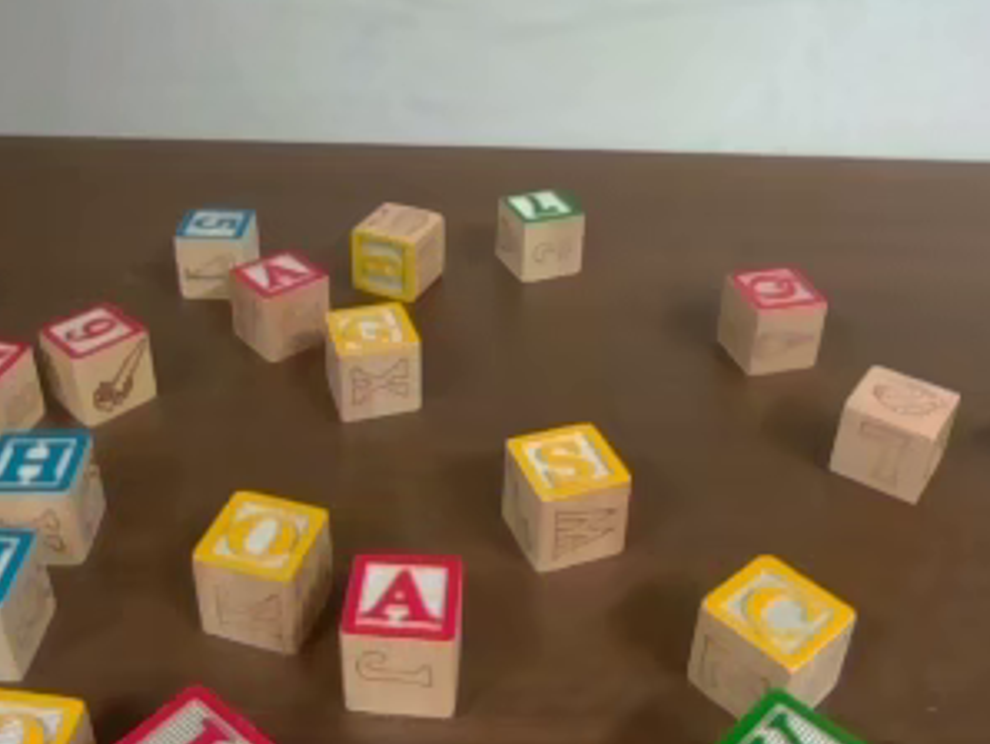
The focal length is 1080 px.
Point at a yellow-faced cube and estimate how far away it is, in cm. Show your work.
Pixel: (260, 556)
Opposite edges: (243, 643), (280, 498)
Size in pixels = √((280 - 243)² + (643 - 498)²) = 150 px
True size ≈ 4.2 cm
Distance = focal length · true size / size in pixels = 1080 · 4.2 / 150 = 30.2 cm
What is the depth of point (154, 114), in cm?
62.8
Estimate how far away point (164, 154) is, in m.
0.62
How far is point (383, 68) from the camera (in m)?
0.60
